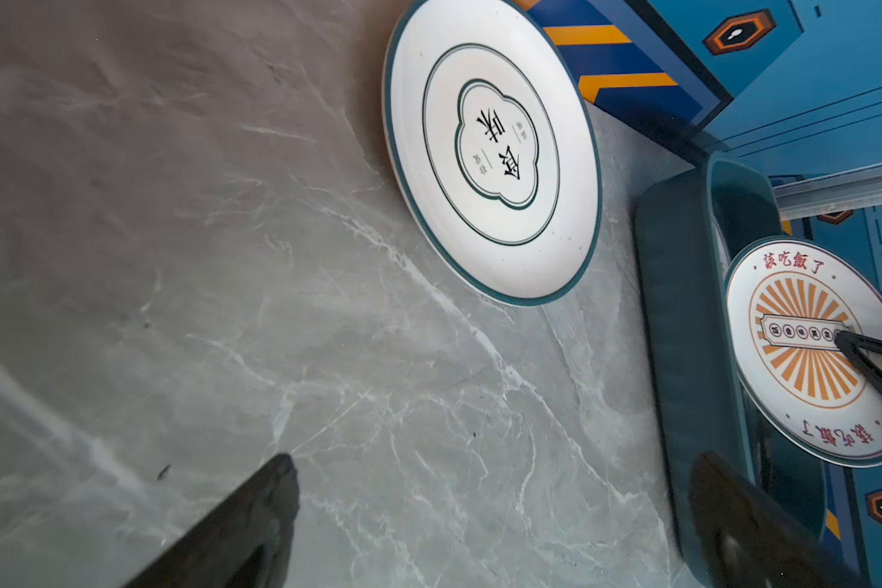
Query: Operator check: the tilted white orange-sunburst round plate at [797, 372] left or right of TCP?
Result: Right!
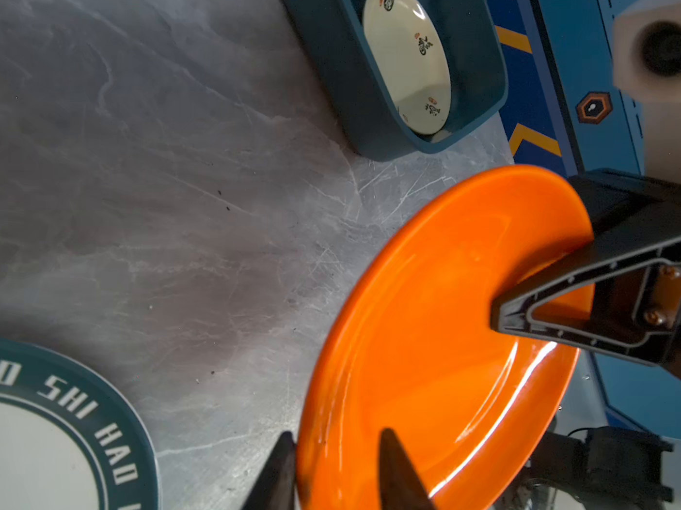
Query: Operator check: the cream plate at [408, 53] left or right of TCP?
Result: Right!
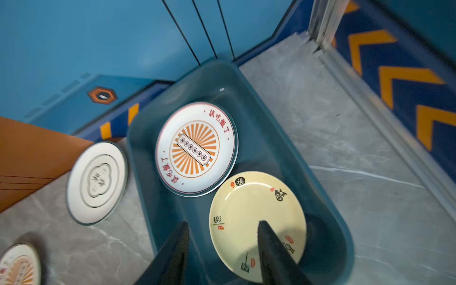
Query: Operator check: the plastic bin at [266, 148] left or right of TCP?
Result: Right!
